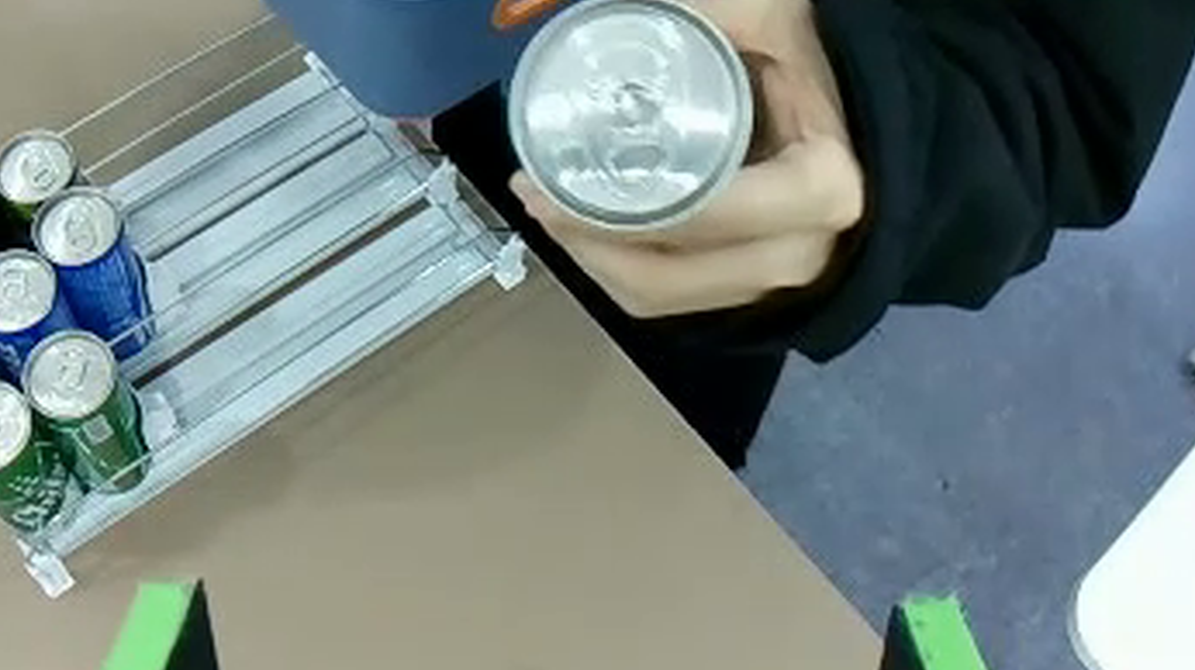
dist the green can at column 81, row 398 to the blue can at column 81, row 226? 10.8 centimetres
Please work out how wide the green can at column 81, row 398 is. 4.7 centimetres
